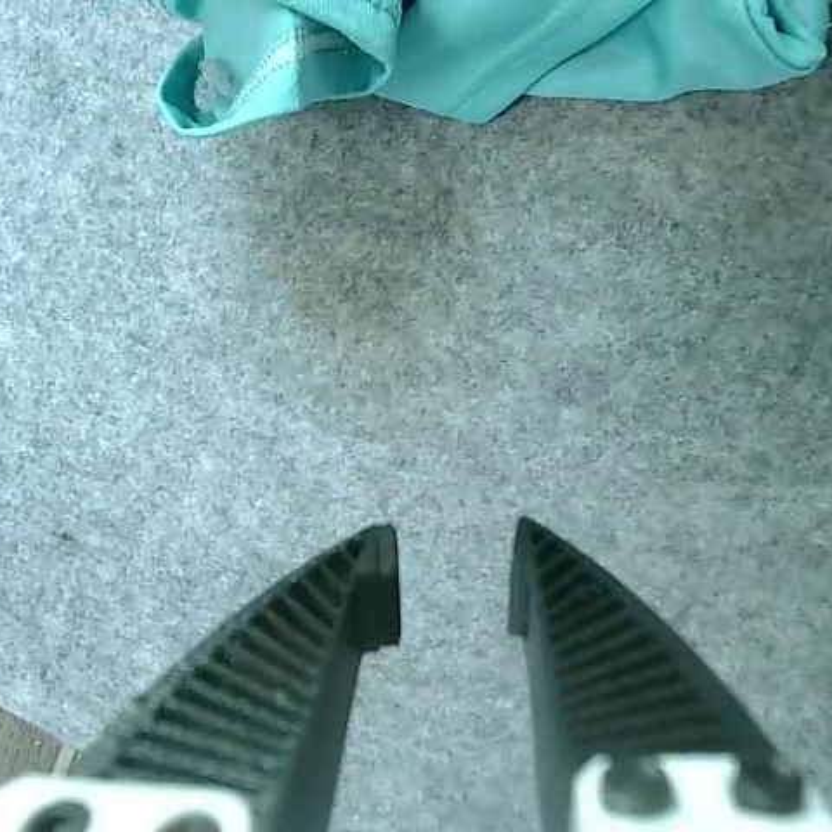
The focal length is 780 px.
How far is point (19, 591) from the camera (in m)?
0.303
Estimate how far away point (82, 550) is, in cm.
29.7
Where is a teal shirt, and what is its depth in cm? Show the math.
Position in the image: (496, 42)
Edges: (169, 68), (815, 68)
Apparent size = 815 − 169 = 646 px
Actual size ≈ 16.9 cm
Depth = focal length × actual size / apparent size = 780 × 16.9 / 646 = 20.4 cm
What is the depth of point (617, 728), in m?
0.086
